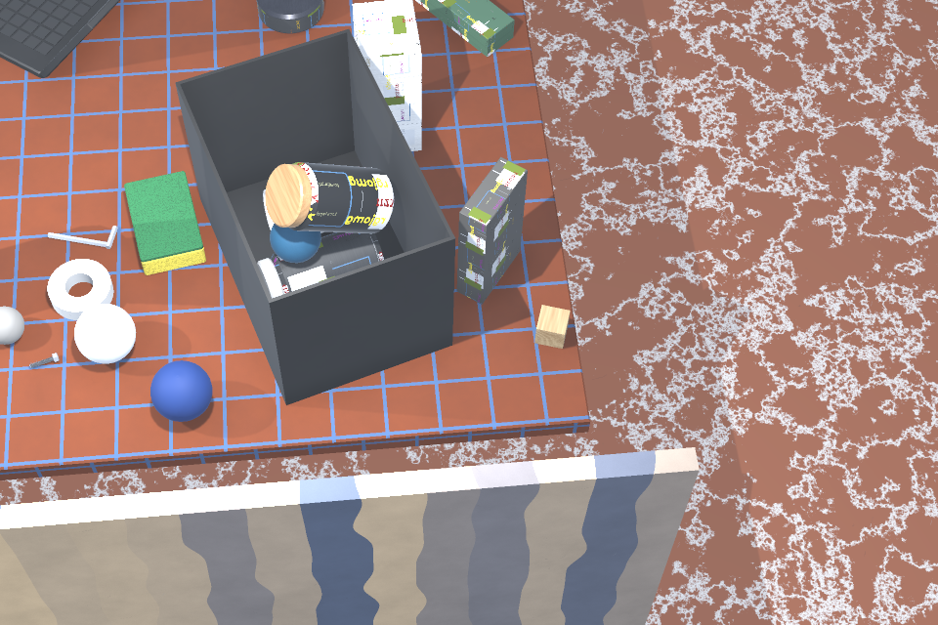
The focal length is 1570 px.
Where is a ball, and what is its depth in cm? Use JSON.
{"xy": [105, 333], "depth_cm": 170.7}
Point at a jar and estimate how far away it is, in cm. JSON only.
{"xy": [329, 197], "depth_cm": 166.2}
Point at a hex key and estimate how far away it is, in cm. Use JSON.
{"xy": [86, 240], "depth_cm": 183.5}
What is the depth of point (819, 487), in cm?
242.9
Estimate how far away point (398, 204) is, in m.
1.781
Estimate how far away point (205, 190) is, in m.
1.777
